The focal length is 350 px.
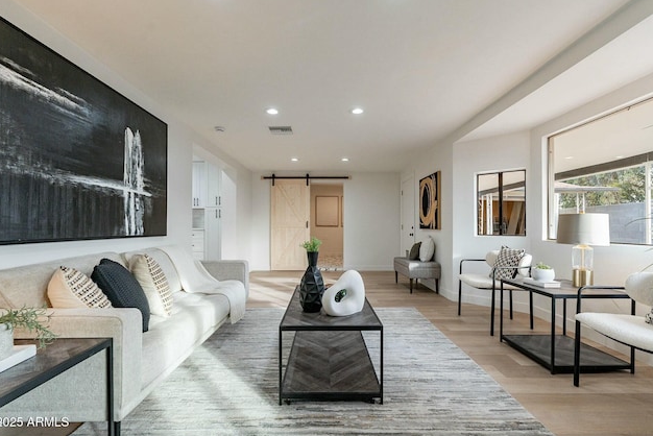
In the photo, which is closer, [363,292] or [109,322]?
[109,322]

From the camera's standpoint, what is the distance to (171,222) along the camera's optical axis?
407 cm

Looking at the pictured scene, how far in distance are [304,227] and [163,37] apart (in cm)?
621

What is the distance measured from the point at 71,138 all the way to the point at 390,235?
708 cm

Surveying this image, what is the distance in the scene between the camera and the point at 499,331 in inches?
143

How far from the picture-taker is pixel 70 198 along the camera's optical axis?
2375mm

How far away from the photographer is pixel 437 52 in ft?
8.54

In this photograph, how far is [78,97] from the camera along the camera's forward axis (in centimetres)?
248

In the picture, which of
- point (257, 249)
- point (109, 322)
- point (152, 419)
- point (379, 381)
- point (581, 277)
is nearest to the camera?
point (109, 322)

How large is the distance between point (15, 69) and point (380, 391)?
2830 mm

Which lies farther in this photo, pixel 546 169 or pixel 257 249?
pixel 257 249

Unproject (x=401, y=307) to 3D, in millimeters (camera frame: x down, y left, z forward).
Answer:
(1209, -1012, 4687)

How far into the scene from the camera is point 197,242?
7432mm

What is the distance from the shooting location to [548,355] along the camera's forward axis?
2.80m

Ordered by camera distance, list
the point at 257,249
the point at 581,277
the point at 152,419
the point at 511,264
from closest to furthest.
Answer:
1. the point at 152,419
2. the point at 581,277
3. the point at 511,264
4. the point at 257,249

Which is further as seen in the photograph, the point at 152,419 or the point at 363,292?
the point at 363,292

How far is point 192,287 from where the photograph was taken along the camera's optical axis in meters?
3.51

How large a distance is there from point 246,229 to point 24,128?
598 cm

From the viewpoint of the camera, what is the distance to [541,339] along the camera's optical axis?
3.20 meters

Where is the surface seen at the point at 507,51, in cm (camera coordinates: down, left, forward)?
(-124, -135, 259)

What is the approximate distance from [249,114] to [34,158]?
230cm

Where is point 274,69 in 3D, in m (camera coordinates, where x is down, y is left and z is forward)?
(-1.24, 0.43, 2.89)

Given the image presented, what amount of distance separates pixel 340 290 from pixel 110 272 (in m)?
1.52
